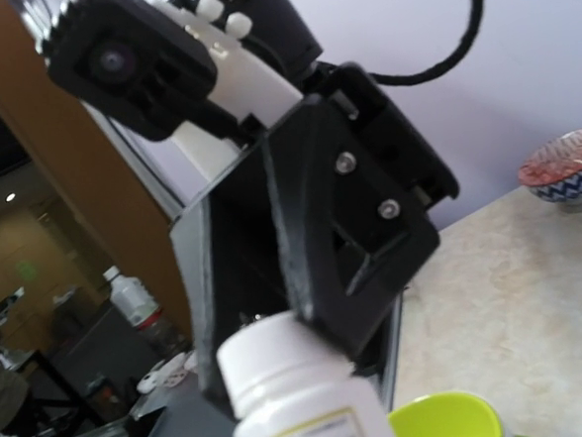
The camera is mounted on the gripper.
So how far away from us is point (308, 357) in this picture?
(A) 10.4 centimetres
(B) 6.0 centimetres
(A) 10.4 centimetres
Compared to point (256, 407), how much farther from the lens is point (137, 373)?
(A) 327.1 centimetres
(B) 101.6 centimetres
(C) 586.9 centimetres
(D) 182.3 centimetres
(A) 327.1 centimetres
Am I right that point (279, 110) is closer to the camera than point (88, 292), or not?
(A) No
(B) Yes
(B) Yes
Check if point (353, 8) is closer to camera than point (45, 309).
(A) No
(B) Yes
(B) Yes
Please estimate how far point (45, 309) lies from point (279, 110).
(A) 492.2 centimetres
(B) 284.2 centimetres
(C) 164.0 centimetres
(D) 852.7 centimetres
(A) 492.2 centimetres
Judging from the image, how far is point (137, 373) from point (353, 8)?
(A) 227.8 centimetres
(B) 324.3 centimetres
(B) 324.3 centimetres
